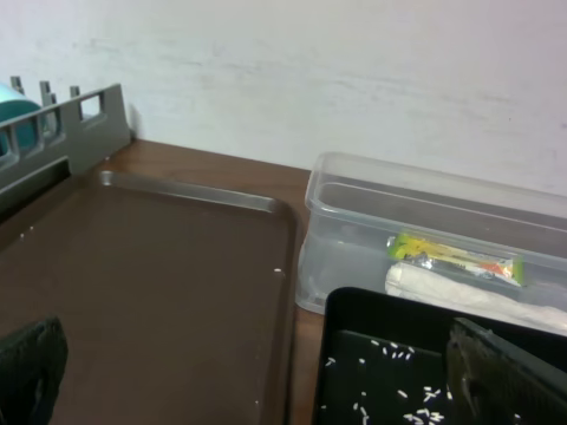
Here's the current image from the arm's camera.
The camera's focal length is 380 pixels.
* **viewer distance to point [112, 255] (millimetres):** 371
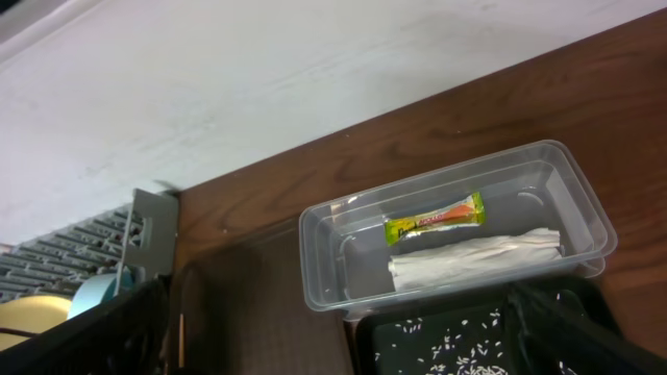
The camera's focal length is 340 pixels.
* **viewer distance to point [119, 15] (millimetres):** 398
